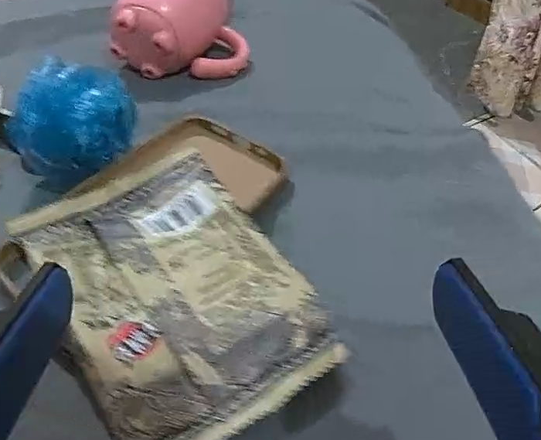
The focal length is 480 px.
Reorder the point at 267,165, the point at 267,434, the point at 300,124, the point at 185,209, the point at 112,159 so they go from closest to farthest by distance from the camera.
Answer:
the point at 267,434, the point at 185,209, the point at 112,159, the point at 267,165, the point at 300,124

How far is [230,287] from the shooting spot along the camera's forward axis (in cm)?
18.7

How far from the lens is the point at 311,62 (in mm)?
341

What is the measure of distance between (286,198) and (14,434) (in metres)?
0.17

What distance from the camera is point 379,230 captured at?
232 millimetres

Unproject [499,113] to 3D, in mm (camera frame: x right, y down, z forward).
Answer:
(613, -260, 1143)

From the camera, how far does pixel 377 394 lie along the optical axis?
173mm

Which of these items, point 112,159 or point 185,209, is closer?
point 185,209

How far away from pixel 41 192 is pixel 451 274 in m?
0.21

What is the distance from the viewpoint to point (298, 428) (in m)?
0.16

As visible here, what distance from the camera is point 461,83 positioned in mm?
1336

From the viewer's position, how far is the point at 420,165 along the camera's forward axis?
265 millimetres

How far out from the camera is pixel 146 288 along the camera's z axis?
183 millimetres

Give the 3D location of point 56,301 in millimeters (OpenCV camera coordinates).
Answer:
(-50, 21, 105)

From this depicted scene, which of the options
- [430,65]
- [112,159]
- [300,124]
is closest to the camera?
[112,159]

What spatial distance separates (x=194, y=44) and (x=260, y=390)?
0.23 meters

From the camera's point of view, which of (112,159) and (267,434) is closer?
(267,434)

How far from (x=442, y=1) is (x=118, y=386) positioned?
216.7 cm

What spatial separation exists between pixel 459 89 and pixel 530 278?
125.1 centimetres

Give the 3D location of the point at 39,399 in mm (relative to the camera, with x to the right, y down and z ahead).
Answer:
(-86, 73, 161)

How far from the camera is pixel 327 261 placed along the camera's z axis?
0.713 feet

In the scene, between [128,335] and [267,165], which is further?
[267,165]

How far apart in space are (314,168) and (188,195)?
3.10 inches
